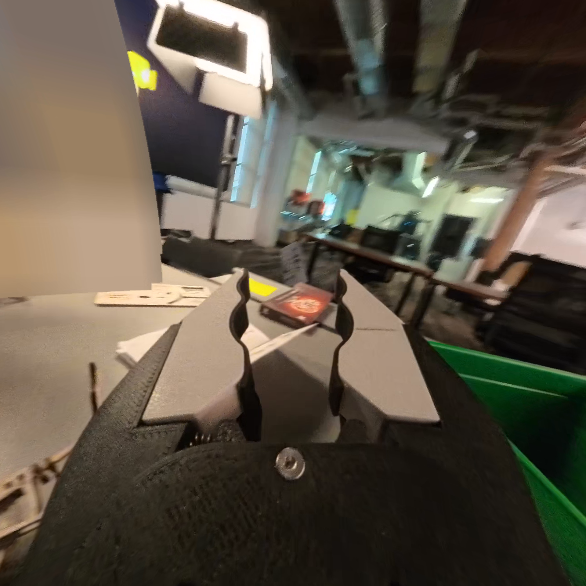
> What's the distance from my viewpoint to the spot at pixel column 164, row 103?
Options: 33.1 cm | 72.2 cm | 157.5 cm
157.5 cm
